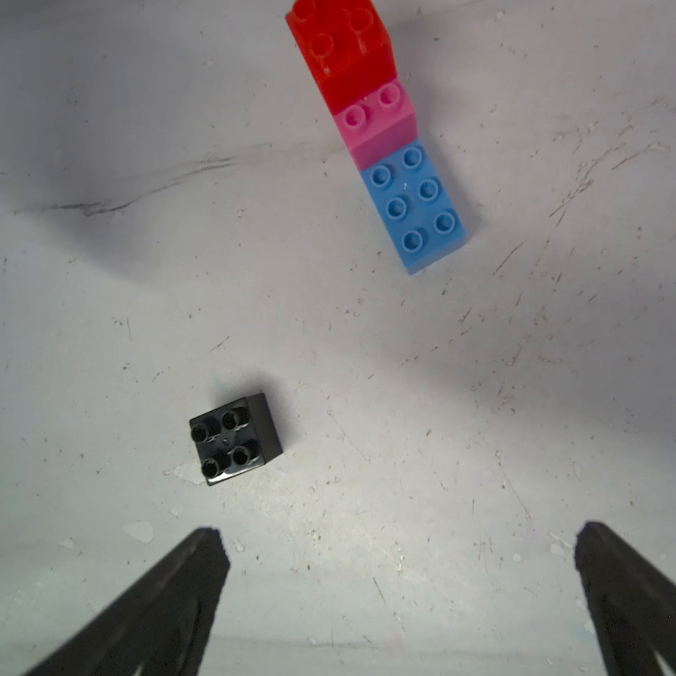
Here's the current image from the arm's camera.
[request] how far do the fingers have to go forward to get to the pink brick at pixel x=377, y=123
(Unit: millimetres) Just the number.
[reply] 118
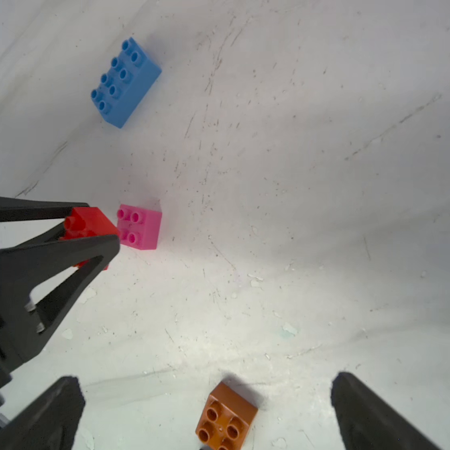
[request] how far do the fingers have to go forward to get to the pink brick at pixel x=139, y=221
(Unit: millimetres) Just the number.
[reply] 141
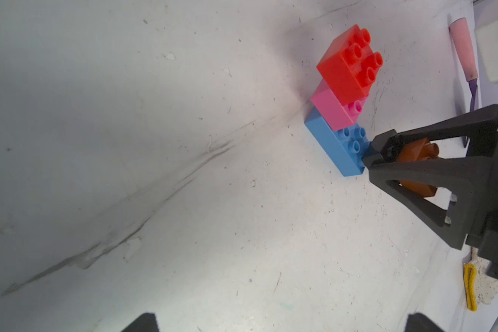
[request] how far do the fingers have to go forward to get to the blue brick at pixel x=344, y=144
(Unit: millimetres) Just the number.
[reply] 134
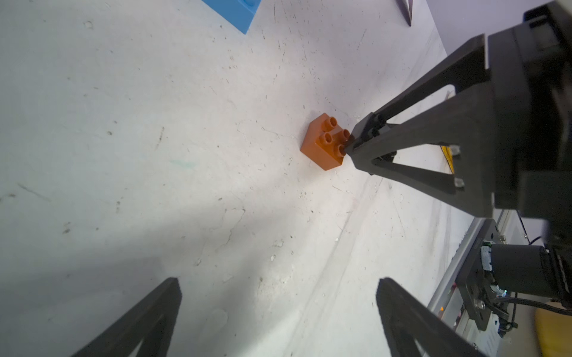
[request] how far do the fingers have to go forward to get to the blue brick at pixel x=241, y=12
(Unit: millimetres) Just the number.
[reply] 121
